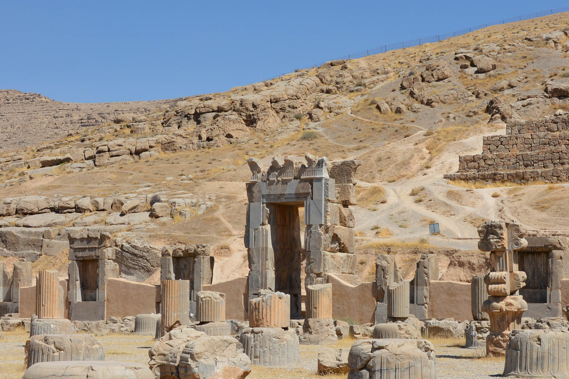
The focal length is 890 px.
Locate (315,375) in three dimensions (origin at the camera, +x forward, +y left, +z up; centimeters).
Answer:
(1334, -47, -283)

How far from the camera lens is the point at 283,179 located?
23.3 m

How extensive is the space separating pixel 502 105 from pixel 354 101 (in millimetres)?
15496

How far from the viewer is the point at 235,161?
184 feet

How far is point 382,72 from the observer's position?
2731 inches

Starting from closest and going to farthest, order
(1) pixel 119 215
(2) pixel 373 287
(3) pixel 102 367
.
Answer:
(3) pixel 102 367 → (2) pixel 373 287 → (1) pixel 119 215

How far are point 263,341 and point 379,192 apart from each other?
25.4 meters

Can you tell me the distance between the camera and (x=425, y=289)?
2164cm

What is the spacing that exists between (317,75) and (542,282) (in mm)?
51634

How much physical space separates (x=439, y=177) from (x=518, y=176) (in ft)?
13.1

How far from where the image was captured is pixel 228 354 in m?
10.9

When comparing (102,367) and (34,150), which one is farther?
(34,150)

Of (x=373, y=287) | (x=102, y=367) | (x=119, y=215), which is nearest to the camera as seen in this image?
(x=102, y=367)

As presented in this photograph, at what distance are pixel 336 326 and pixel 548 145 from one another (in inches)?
909

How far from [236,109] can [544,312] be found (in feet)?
152

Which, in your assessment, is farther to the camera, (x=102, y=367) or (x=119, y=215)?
(x=119, y=215)

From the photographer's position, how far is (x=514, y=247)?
17.7 metres

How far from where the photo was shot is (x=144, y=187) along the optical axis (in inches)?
1979

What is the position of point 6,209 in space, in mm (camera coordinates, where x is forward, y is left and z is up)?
(45818, 13963, -1036)

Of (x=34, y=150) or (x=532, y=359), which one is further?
(x=34, y=150)

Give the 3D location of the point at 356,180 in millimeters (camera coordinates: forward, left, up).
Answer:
(43894, -3551, 424)

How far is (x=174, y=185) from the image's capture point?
4900 cm

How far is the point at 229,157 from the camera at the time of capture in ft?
189
